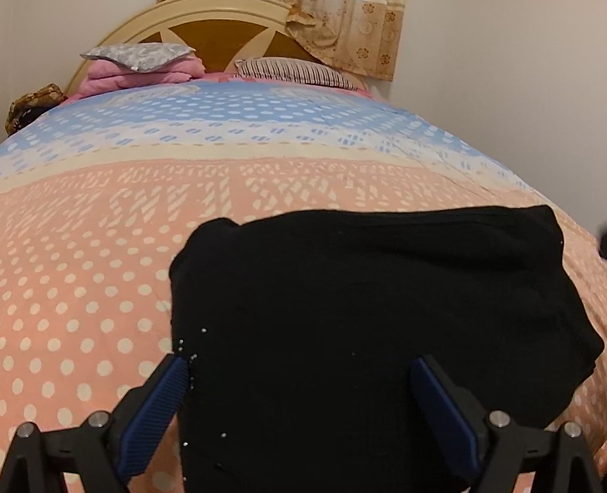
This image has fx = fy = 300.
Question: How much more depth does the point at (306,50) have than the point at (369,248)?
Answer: ~135.5 centimeters

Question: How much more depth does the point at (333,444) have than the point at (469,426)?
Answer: ~3.0 centimeters

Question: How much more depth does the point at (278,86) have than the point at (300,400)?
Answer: ~100.3 centimeters

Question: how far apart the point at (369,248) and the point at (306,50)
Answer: ~180.4 centimeters

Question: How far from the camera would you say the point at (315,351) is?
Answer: ~11.6 centimeters

